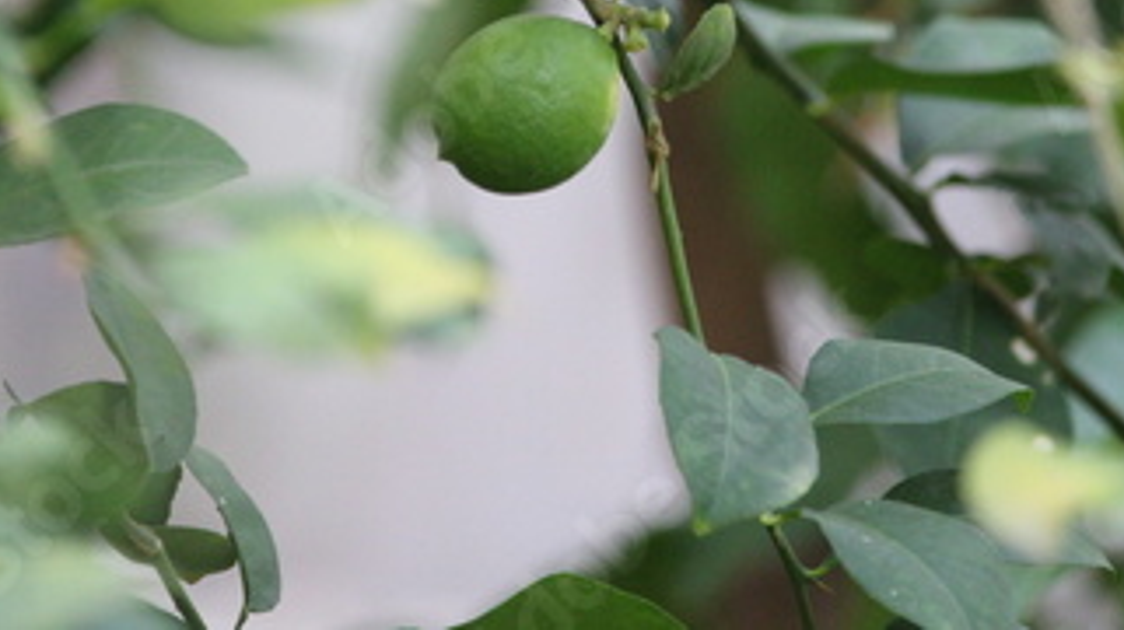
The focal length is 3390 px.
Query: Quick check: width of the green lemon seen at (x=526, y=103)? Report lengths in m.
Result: approximately 0.040 meters
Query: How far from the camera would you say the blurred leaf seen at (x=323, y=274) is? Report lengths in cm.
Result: approximately 52.4 centimeters
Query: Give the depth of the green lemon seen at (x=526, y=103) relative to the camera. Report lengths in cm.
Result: approximately 79.1 centimeters
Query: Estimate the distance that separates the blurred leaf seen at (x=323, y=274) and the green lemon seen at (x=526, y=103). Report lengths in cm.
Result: approximately 26.9 centimeters
